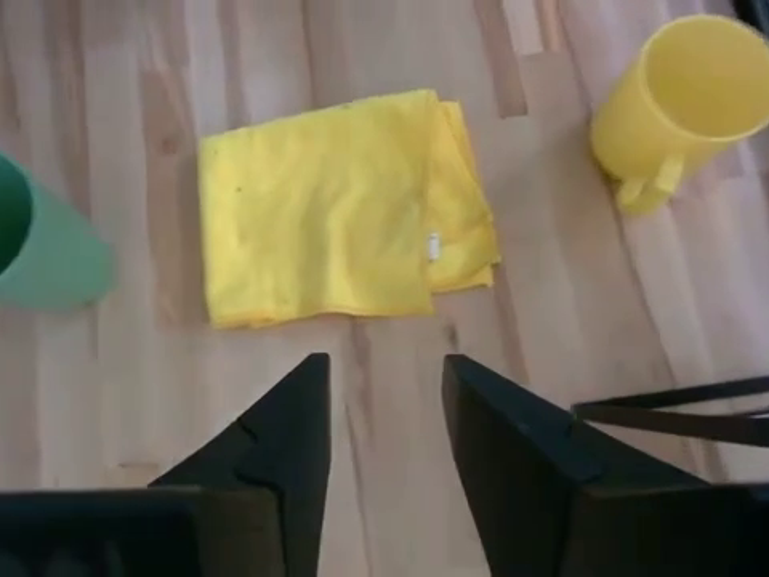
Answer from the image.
**Question:** I'd like to know the vertical offset, gripper frame, from my fingers' line to the yellow mug @ (699, 95). Use m. Count down as positive.
**Answer:** -0.055

**Question:** remaining end effector advance to the yellow cloth @ (337, 183), in m?
**Answer:** 0.300

**Question:** In the direction the gripper is pointing, how far off is the yellow mug @ (699, 95), in m?
**Answer:** 0.296

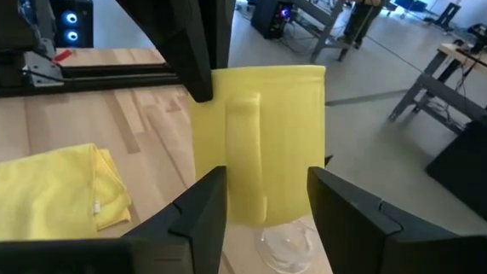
**Question:** I'd like to know the vertical offset, gripper frame, from my fingers' line to the yellow mug @ (260, 125). Use m. Count down as positive.
**Answer:** -0.011

**Question:** remaining end effector advance to the yellow cloth @ (43, 190), in m?
**Answer:** 0.249

**Question:** In the direction the gripper is pointing, how far off is the yellow mug @ (260, 125), in m?
**Answer:** 0.030

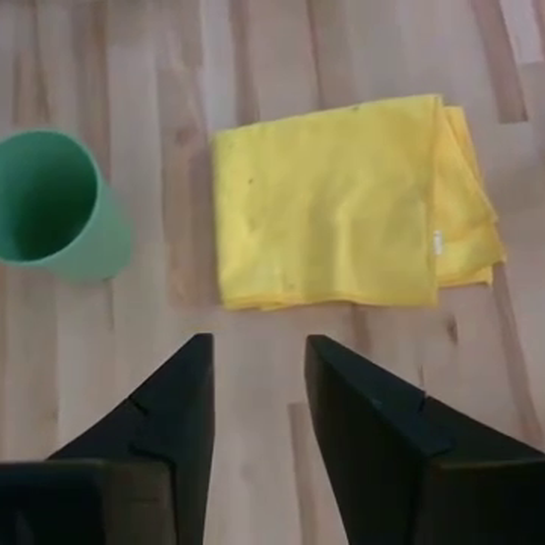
**Question:** remaining end effector advance to the yellow cloth @ (350, 188), in m?
**Answer:** 0.294

**Question:** In the direction the gripper is pointing, how far off is the green cup @ (43, 217), in m?
**Answer:** 0.269

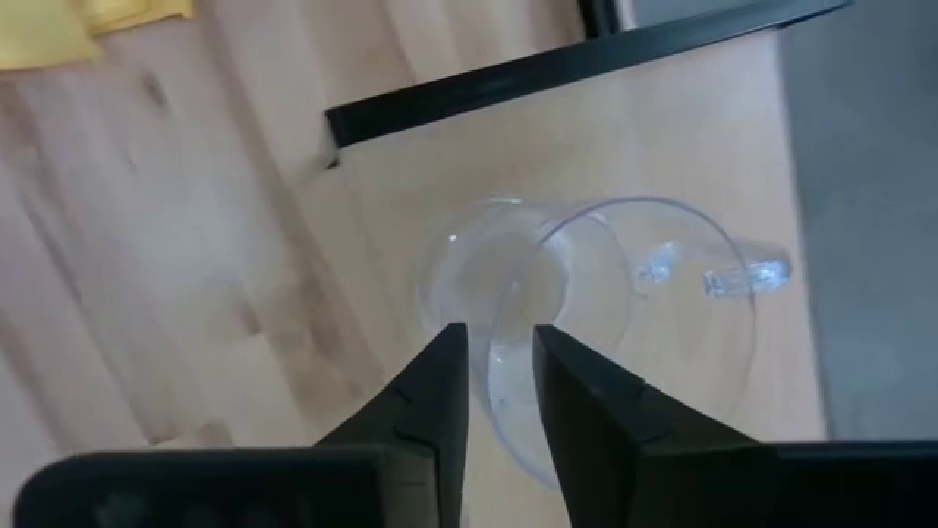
**Question:** remaining end effector advance to the yellow cloth @ (47, 27), in m?
**Answer:** 0.171

